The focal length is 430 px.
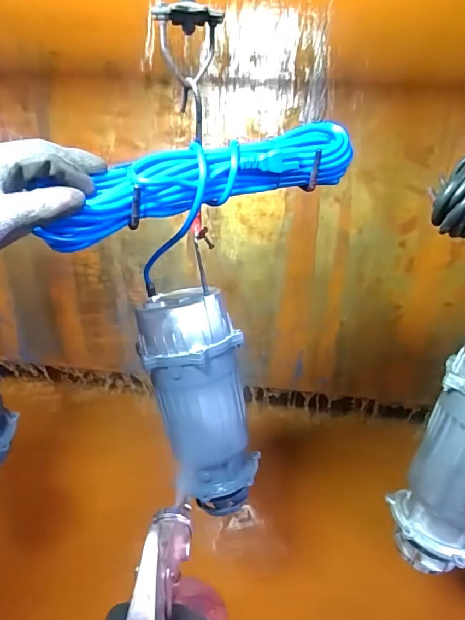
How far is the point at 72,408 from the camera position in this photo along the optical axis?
1778 mm

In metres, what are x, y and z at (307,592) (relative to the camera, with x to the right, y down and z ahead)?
(0.195, 0.732, 1.054)

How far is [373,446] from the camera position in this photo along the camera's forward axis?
1.598 m

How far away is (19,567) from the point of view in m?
1.164

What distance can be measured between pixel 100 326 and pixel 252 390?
0.601m

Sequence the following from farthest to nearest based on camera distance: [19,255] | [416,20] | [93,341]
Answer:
[93,341], [19,255], [416,20]

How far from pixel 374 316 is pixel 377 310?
0.022 m

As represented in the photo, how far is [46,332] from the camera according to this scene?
1568 mm

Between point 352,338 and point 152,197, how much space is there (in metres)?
1.049

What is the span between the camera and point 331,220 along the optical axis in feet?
4.176

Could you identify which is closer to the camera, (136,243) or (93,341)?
(136,243)

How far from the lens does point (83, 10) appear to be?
1276 mm

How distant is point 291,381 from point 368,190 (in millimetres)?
647

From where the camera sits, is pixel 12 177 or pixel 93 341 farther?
pixel 93 341

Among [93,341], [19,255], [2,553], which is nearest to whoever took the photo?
[2,553]

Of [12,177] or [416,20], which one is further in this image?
[416,20]

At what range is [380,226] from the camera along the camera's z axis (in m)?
1.243

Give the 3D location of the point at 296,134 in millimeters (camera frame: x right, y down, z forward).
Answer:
(74, -198, 511)

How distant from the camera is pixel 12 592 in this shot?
3.583 ft

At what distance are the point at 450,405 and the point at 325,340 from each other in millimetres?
827

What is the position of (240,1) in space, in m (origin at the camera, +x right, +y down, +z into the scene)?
(0.021, -0.765, 1.152)

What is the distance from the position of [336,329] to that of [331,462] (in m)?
0.548

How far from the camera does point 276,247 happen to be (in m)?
1.318
